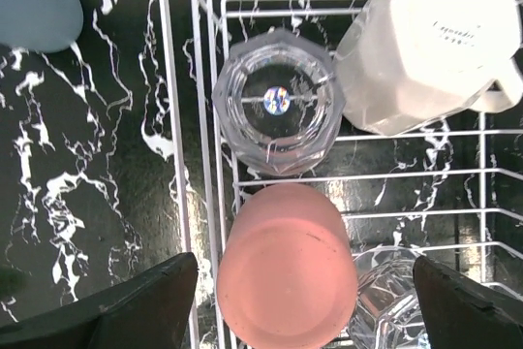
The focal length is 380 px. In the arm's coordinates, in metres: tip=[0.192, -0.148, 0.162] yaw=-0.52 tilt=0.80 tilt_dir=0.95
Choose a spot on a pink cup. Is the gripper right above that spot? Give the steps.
Pink cup: at (286, 282)
Going straight down, the gripper lands at: (304, 262)
Error right in the image ~ -0.007 m
Error up in the image ~ -0.008 m
Image right, in the arm's axes = (cos(yaw), sin(yaw)) = (cos(-0.52), sin(-0.52)) = (0.868, -0.497)
Image up, in the arm's axes = (-sin(yaw), cos(yaw)) = (0.497, 0.868)
Move = error right * image right + error up * image up = -0.007 * (0.868, -0.497) + (-0.008) * (0.497, 0.868) = (-0.010, -0.003) m
Target = tip + move = (0.192, -0.148) + (-0.010, -0.003) = (0.182, -0.151) m
Length of the move = sqrt((-0.010)**2 + (-0.003)**2) = 0.010 m
Lined up (within 0.02 m)? 0.010 < 0.02, so yes
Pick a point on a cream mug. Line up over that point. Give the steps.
Cream mug: at (432, 48)
Going straight down, the gripper lands at: (304, 262)
Error right in the image ~ 0.057 m
Error up in the image ~ 0.094 m
Image right, in the arm's axes = (cos(yaw), sin(yaw)) = (cos(-0.52), sin(-0.52)) = (0.868, -0.497)
Image up, in the arm's axes = (-sin(yaw), cos(yaw)) = (0.497, 0.868)
Move = error right * image right + error up * image up = 0.057 * (0.868, -0.497) + 0.094 * (0.497, 0.868) = (0.096, 0.053) m
Target = tip + move = (0.192, -0.148) + (0.096, 0.053) = (0.288, -0.095) m
Length of the move = sqrt(0.096**2 + 0.053**2) = 0.110 m
Already lined up (within 0.02 m)? 0.110 >= 0.02, so no
